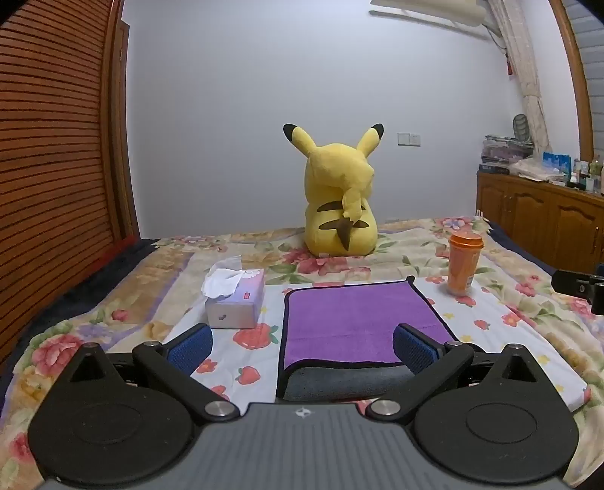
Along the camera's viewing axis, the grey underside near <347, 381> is 326 mm out.
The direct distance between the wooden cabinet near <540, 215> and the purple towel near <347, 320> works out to 1472 mm.
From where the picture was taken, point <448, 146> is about 1698 mm away.
